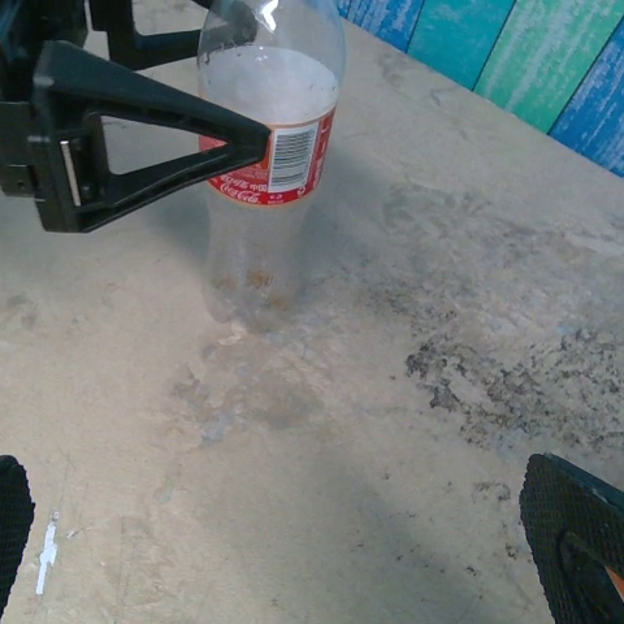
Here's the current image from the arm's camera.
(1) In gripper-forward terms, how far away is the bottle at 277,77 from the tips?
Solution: Something like 14.7 centimeters.
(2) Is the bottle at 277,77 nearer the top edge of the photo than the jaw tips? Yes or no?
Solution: Yes.
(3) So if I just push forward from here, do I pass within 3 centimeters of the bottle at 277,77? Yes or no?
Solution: No.
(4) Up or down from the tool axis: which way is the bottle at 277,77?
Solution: It's up in the gripper's frame.
